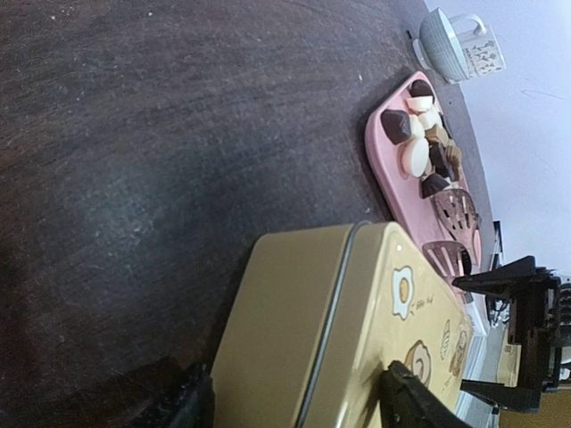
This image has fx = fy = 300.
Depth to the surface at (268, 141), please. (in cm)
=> 14.7
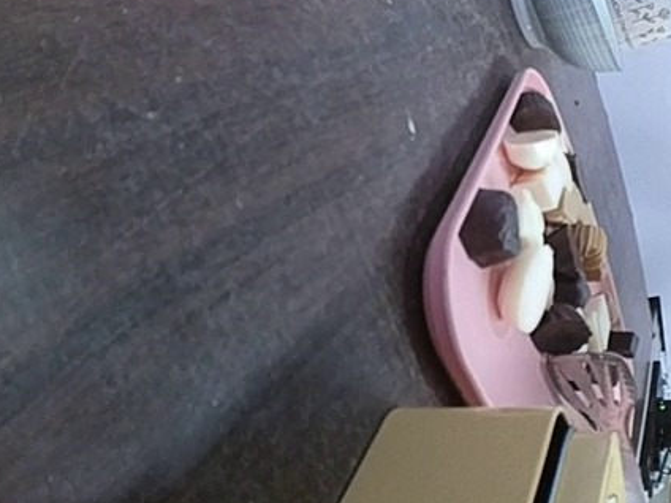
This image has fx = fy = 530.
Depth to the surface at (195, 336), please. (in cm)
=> 10.5
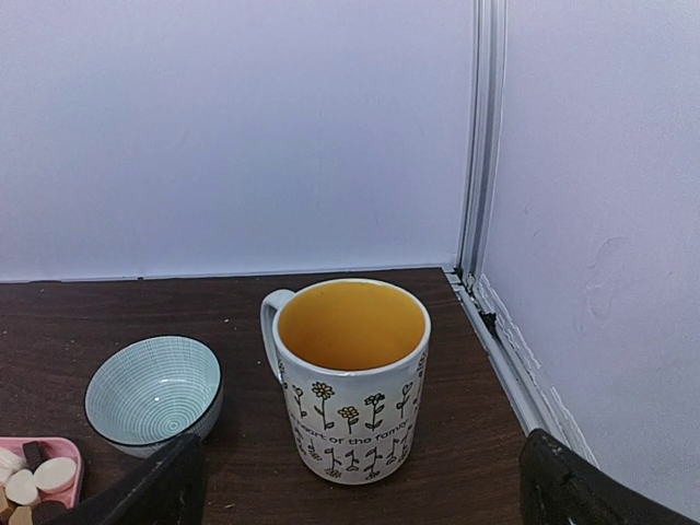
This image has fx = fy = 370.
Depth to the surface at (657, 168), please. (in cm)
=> 18.6
